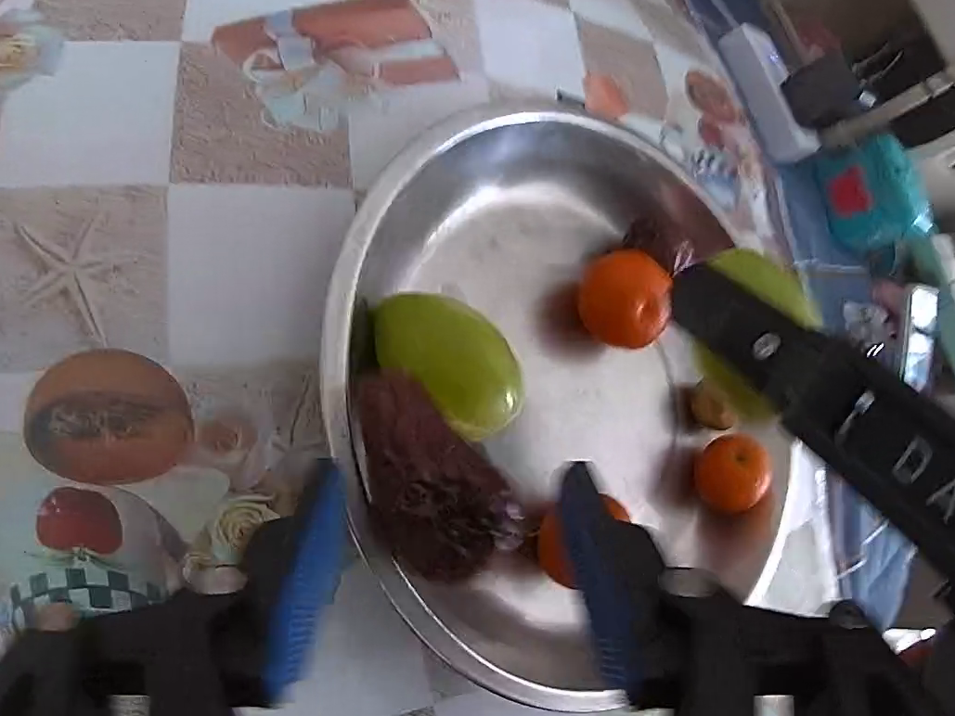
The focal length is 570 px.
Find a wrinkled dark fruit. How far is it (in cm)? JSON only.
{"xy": [444, 509], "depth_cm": 13.4}
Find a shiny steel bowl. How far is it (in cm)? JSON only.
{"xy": [500, 203], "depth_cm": 22.7}
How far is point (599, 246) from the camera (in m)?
0.251
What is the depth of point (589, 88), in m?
0.275
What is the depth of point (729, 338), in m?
0.124
